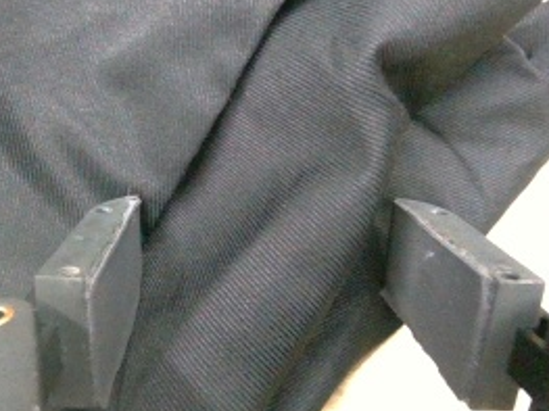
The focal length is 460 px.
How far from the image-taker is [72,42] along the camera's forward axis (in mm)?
119

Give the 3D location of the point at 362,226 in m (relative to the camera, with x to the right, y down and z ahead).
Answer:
(0.017, 0.004, 0.093)

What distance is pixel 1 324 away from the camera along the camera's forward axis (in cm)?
5.7

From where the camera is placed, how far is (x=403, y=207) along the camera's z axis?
94 millimetres

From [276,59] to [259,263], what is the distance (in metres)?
0.049

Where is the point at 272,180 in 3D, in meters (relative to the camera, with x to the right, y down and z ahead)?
(-0.001, -0.005, 0.097)

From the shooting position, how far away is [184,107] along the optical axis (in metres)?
0.106

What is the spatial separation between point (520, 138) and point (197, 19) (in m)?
0.087

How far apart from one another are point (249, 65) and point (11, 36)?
0.067 m

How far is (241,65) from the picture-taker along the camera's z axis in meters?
0.106

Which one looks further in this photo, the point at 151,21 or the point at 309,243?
the point at 151,21

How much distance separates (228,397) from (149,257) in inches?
1.30

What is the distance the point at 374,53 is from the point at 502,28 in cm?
3.3

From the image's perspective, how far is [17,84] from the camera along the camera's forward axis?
11.0cm

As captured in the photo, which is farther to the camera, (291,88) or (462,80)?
(462,80)

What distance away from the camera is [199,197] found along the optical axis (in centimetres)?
9.9

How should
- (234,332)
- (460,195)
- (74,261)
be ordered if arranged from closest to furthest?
(74,261) → (234,332) → (460,195)

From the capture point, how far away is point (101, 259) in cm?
7.0

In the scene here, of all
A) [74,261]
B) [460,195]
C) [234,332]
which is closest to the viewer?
[74,261]

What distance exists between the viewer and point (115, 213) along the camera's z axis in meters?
0.087

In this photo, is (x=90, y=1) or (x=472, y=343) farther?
(x=90, y=1)

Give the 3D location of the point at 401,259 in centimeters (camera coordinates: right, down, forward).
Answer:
(2.5, 1.1, 9.5)
